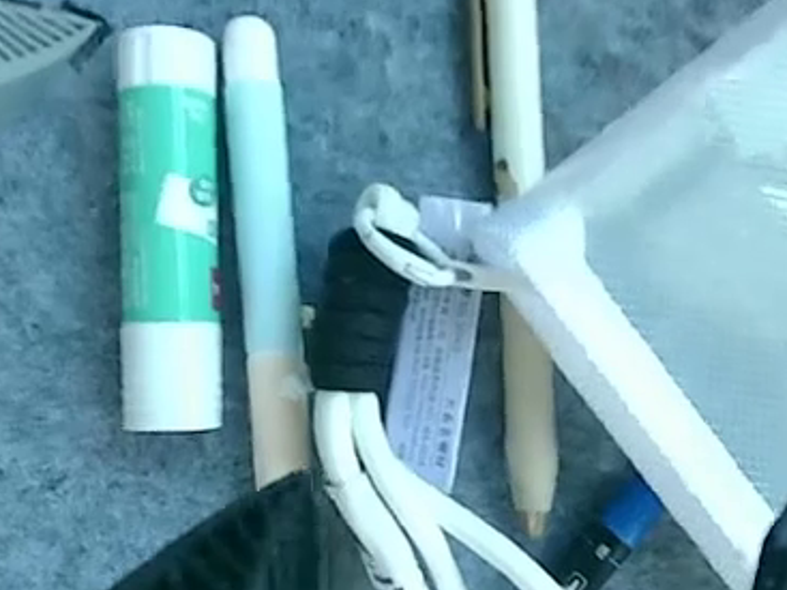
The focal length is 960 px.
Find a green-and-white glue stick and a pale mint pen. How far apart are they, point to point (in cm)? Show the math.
Green-and-white glue stick: pixel (170, 181), depth ≈ 18.9 cm
Pale mint pen: pixel (256, 104), depth ≈ 19.9 cm
Gap in the image plane ≈ 2.3 cm
Depth gap = 19.9 − 18.9 = 1.0 cm
Distance = √(gap in the image plane² + depth gap²) = √(2.3² + 1.0²) = 2.5 cm
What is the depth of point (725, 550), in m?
0.18
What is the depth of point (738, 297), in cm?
20.7
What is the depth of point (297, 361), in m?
0.20
